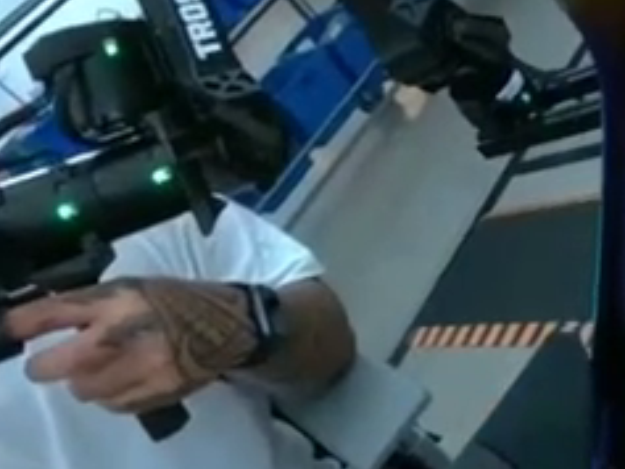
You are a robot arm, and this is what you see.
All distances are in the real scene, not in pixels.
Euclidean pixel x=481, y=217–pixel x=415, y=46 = 210.9 cm
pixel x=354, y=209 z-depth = 373.0 cm
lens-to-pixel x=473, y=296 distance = 247.6 cm
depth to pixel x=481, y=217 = 278.5 cm
